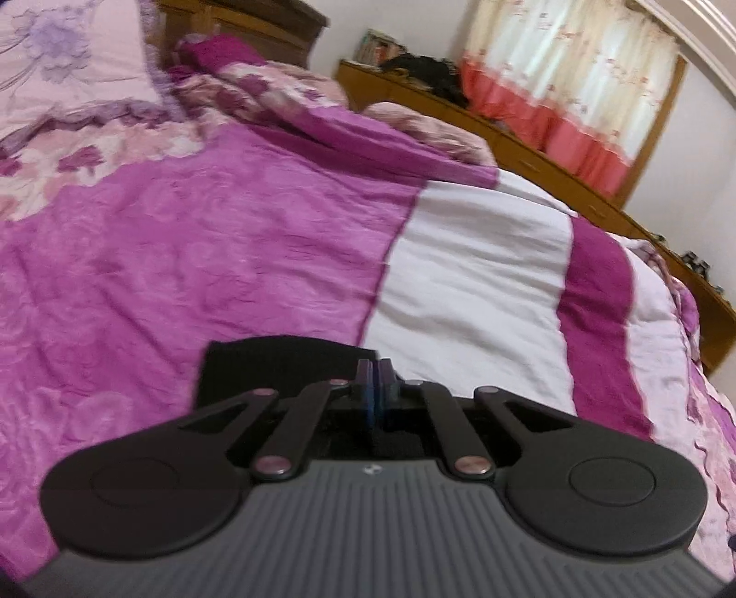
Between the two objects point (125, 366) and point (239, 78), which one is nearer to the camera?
point (125, 366)

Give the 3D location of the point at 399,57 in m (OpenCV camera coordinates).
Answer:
(0.187, -1.647, 2.082)

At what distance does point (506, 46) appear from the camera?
1965 mm

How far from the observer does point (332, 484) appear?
0.054 m

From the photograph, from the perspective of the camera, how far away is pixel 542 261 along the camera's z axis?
548 mm

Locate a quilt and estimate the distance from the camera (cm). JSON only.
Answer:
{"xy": [207, 257], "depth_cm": 32.7}

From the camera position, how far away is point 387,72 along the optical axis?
6.945ft

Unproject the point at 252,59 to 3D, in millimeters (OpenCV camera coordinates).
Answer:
(-338, -633, 766)

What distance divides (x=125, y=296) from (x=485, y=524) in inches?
11.20

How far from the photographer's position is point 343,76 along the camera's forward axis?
2.092 meters

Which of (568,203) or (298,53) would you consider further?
(568,203)

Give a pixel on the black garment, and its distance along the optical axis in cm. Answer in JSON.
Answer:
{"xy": [276, 363], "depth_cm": 24.9}

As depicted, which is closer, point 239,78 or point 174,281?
point 174,281

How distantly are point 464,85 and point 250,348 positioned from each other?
8.179ft

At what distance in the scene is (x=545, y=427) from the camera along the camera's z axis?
7.4cm

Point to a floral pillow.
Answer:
(60, 59)

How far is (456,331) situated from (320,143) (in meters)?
0.490

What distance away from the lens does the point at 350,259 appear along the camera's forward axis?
41.4cm

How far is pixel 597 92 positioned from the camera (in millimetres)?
1860

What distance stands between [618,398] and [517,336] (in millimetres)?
206
